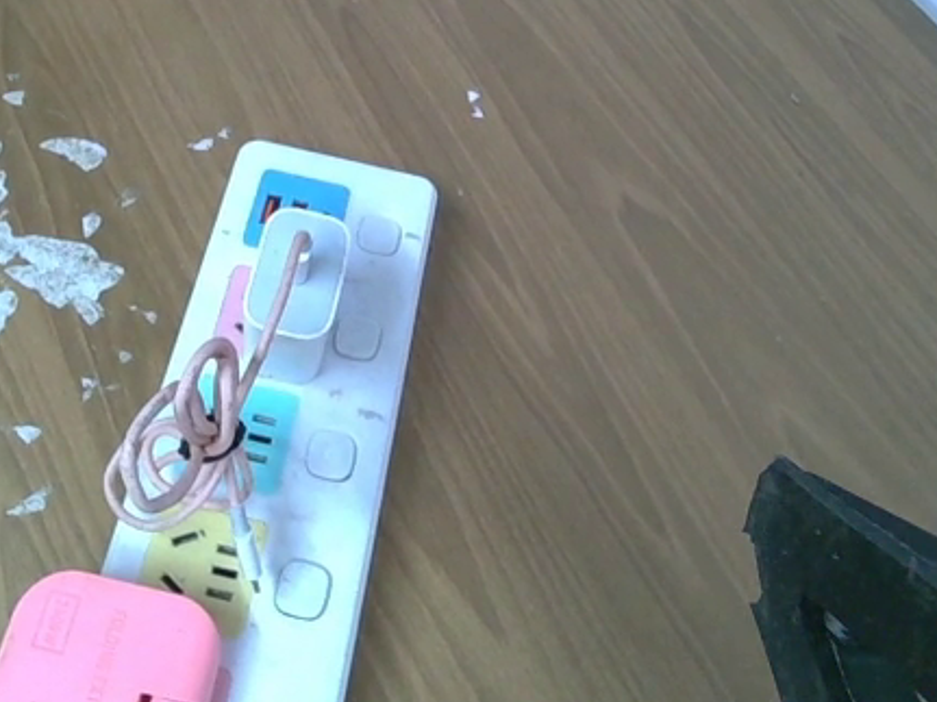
Input: If the picture were reflected across its vertical centre line, is the power strip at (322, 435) then to the left or right of the pink adapter?
1. right 2. left
Output: 2. left
Input: To slide the power strip horizontally in the image until it touches the pink adapter, which way does the power strip move, right or left?
1. right 2. left
Output: 2. left
Input: Trimming the image upward from its lower edge, which of the pink adapter or the power strip is the last to be trimmed off?
1. the power strip 2. the pink adapter
Output: 1. the power strip
